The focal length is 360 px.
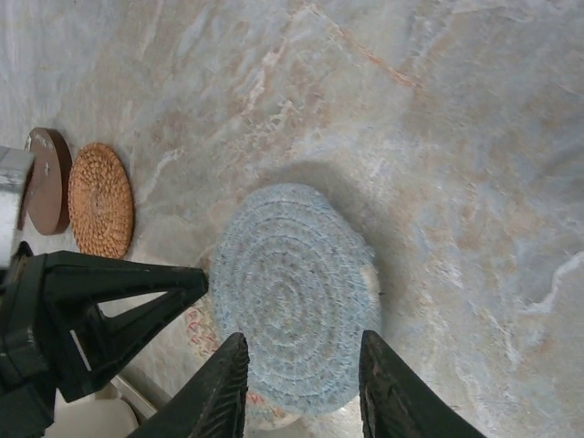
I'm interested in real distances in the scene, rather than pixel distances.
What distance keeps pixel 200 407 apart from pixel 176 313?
0.521 feet

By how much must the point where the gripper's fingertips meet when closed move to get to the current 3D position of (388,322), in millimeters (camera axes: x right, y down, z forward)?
(38, 9, 58)

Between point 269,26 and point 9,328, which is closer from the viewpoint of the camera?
point 9,328

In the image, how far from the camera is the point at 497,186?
12.5 centimetres

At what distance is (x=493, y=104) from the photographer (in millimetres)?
124

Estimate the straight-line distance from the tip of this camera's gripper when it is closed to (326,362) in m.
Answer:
0.079

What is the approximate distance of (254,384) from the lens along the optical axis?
18.6 cm

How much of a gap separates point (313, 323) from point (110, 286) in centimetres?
10.2

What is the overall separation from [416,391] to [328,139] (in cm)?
12.3

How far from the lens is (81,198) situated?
0.317m

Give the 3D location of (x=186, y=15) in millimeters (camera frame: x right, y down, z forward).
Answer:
(-68, -127, 220)

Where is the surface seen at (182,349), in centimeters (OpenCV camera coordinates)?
(-8.0, 9.2, 25.2)

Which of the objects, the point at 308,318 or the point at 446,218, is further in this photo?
the point at 308,318

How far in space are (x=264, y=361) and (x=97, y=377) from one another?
0.281 feet

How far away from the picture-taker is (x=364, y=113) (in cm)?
15.4

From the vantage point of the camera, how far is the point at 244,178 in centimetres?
20.1

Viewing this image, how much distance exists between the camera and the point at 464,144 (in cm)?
13.1

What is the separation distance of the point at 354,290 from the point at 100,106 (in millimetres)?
267

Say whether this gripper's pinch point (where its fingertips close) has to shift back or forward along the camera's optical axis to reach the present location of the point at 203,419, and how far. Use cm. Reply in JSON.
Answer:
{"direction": "back", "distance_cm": 3.7}

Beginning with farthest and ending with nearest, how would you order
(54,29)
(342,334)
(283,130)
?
(54,29), (283,130), (342,334)

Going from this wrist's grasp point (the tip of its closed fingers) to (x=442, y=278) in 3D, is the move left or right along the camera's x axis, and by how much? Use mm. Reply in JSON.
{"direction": "right", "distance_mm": 55}

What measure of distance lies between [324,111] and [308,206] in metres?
0.046

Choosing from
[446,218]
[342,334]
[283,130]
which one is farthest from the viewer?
[283,130]

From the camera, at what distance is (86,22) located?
0.300 meters

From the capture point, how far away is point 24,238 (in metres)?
0.443

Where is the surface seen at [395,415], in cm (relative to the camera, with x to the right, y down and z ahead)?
(1.8, 3.4, 6.2)
